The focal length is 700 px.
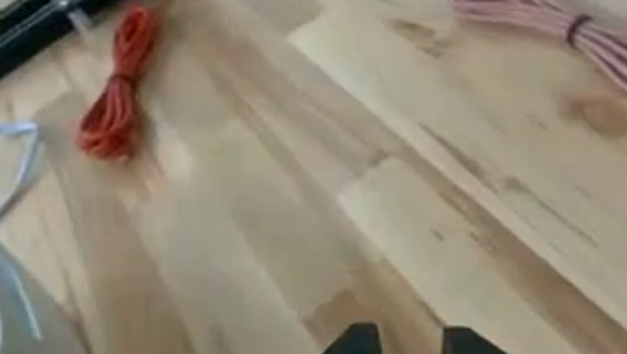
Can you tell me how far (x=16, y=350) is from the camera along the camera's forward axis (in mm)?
240

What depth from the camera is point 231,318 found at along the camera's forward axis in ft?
1.015

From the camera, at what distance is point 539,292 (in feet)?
0.832

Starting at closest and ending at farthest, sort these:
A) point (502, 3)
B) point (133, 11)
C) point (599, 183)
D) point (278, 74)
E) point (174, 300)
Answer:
1. point (599, 183)
2. point (174, 300)
3. point (502, 3)
4. point (278, 74)
5. point (133, 11)

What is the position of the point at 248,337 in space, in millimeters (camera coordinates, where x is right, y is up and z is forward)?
(-28, -69, 298)

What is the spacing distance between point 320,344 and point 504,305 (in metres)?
0.075

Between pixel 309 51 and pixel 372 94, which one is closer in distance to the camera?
pixel 372 94

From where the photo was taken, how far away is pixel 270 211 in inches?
13.65

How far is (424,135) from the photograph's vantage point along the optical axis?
0.338 m

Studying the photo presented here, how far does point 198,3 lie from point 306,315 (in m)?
0.317

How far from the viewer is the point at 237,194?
1.200ft

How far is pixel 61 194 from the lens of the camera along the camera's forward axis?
43.8 centimetres

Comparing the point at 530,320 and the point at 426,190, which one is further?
the point at 426,190

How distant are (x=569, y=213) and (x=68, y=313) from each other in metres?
0.247

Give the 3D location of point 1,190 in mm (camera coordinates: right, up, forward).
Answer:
(-203, -10, 470)

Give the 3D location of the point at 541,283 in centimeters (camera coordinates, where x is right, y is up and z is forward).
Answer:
(8.5, -4.0, 25.5)

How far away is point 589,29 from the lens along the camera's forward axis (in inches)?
12.71

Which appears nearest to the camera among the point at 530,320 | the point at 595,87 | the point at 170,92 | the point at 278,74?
the point at 530,320

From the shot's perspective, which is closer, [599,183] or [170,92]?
[599,183]

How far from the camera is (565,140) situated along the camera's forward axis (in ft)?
0.979

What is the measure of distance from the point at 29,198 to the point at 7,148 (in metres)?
0.073

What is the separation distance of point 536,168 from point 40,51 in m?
0.450

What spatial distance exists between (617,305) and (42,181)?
1.181 feet
